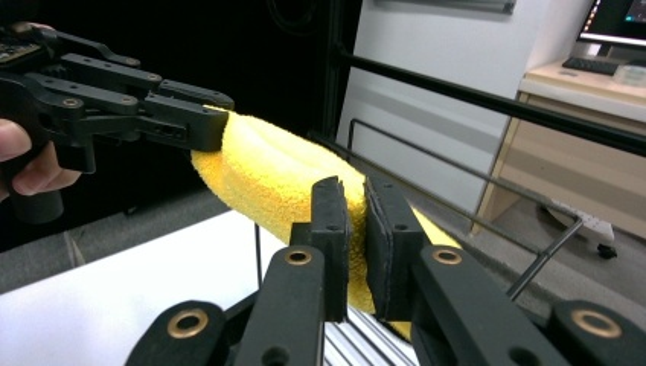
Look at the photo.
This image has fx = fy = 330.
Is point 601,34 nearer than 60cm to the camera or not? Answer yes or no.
no
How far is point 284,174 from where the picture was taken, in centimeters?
approx. 13.2cm
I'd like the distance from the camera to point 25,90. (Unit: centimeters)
approx. 14.2cm
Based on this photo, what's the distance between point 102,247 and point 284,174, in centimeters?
approx. 149.4cm
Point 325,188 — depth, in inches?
approx. 4.1in
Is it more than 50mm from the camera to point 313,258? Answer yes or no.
yes
